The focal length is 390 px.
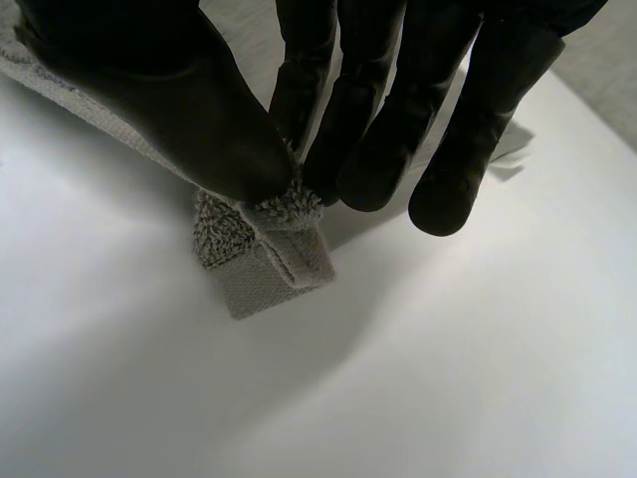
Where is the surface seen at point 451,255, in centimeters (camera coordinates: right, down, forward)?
(7.6, 1.1, 21.9)

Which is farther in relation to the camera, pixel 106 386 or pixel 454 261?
pixel 454 261

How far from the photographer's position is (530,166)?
0.325 meters

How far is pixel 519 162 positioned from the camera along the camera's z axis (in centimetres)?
31.9

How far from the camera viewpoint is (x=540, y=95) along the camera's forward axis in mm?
464

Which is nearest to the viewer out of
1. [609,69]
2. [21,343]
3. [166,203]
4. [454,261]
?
[21,343]

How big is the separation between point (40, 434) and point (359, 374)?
106 millimetres

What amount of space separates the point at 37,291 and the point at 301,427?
97mm

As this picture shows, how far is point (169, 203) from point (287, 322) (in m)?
0.067

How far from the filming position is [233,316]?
0.474 ft

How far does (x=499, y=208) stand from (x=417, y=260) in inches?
3.94

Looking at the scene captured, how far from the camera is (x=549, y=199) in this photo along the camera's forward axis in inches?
12.12

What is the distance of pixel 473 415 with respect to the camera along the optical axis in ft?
0.558

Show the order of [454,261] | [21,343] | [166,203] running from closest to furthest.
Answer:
[21,343] → [166,203] → [454,261]

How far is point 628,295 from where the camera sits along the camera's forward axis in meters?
0.281

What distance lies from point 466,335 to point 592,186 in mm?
274

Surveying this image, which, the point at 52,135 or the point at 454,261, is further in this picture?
the point at 454,261

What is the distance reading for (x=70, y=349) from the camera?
11.9 centimetres

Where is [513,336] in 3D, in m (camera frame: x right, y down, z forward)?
(0.105, 0.053, 0.206)

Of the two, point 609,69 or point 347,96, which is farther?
point 609,69

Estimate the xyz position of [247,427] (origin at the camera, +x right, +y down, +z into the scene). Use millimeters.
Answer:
(-22, 63, 129)

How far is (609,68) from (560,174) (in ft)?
0.955

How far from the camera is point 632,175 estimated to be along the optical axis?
17.69 inches
